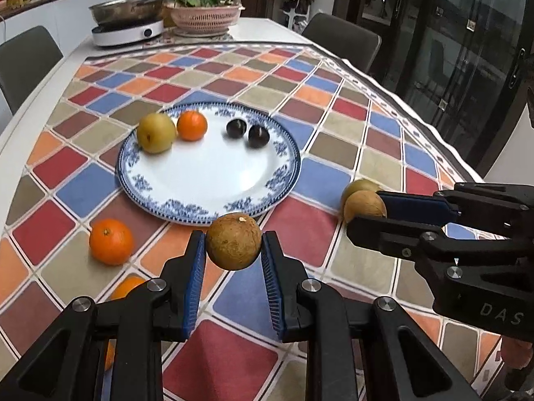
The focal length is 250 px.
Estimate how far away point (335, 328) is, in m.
0.058
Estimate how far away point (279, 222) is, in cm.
24.5
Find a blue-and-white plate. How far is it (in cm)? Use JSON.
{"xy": [138, 178], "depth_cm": 26.2}
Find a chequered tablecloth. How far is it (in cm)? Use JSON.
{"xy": [224, 380], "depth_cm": 13.8}
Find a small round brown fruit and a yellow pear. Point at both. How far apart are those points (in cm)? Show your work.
Small round brown fruit: at (233, 241), depth ≈ 10.6 cm
Yellow pear: at (156, 133), depth ≈ 27.9 cm
Offset in the image plane ≈ 11.6 cm
Depth offset = 27.9 − 10.6 = 17.3 cm
Straight-line distance = √(offset in the image plane² + depth offset²) = √(11.6² + 17.3²) = 20.8 cm
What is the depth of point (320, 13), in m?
0.821
